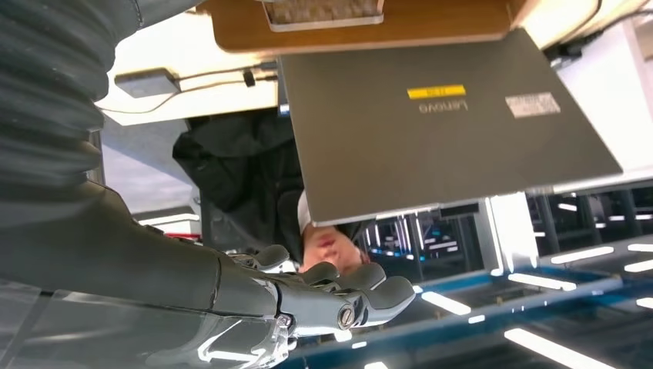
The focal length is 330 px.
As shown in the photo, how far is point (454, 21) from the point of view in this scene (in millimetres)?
203

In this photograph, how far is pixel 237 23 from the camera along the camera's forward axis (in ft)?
0.586

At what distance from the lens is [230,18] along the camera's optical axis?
0.587ft

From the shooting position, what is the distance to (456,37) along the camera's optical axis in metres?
0.203

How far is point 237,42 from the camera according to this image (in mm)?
178

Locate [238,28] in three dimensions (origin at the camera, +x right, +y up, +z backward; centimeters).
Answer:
(-4.7, 8.7, -17.9)

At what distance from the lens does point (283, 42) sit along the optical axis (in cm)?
18.1

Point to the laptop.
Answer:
[447, 123]

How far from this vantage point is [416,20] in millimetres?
198

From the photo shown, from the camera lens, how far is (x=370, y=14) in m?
0.157

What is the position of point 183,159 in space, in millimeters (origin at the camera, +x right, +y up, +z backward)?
(-329, 68, -767)
